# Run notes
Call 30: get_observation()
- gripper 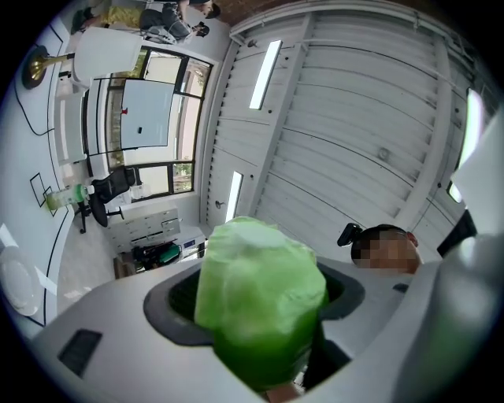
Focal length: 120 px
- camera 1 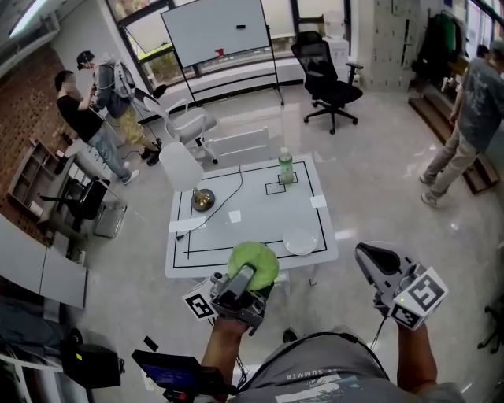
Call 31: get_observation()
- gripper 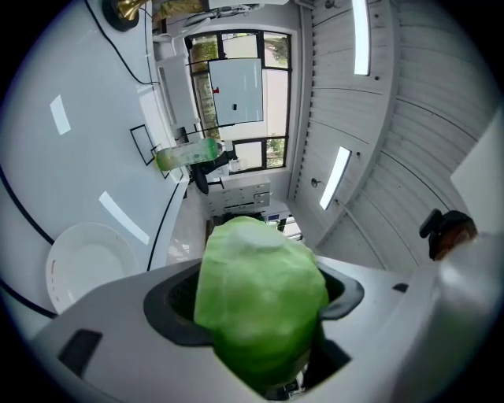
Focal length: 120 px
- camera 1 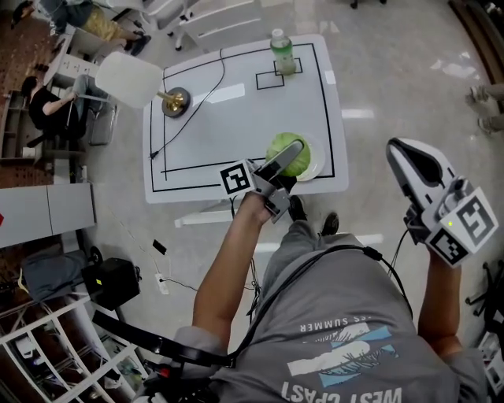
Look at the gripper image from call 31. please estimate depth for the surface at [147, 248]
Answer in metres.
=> Around 0.20 metres.
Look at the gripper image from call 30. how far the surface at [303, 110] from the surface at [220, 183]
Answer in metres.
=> Around 2.33 metres, point to point.
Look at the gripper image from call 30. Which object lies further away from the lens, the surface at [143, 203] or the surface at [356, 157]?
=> The surface at [143, 203], I'd say.
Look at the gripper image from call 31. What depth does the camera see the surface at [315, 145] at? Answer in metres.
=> 2.38 metres, roughly.
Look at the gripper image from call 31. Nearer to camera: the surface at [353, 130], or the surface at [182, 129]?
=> Should be the surface at [353, 130].
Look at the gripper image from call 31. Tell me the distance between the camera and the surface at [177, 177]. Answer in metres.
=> About 0.40 metres from the camera.
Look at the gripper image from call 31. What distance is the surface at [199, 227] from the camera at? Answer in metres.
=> 2.48 metres, roughly.
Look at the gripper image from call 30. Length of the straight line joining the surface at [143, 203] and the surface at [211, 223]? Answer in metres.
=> Best guess: 2.09 metres.
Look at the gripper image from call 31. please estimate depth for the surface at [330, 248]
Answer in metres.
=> Looks like 2.49 metres.
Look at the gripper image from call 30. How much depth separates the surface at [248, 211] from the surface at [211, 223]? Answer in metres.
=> The surface at [211, 223] is 1.65 metres farther back.
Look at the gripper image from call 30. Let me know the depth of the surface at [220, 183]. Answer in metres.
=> 2.92 metres or so.
